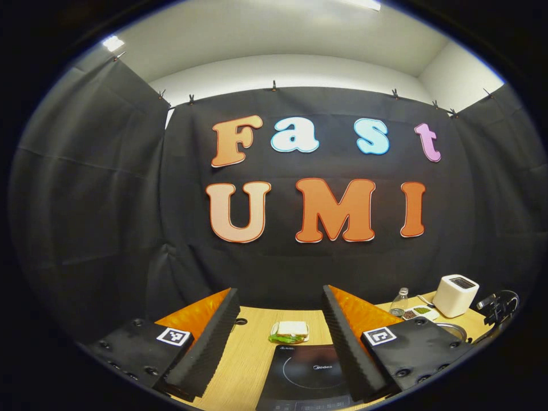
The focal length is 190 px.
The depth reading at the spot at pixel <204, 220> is 80 centimetres.
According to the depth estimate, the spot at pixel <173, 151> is 87 centimetres from the camera.
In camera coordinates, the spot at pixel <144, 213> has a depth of 67 centimetres.
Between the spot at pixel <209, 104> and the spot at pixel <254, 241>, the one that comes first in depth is the spot at pixel <254, 241>.
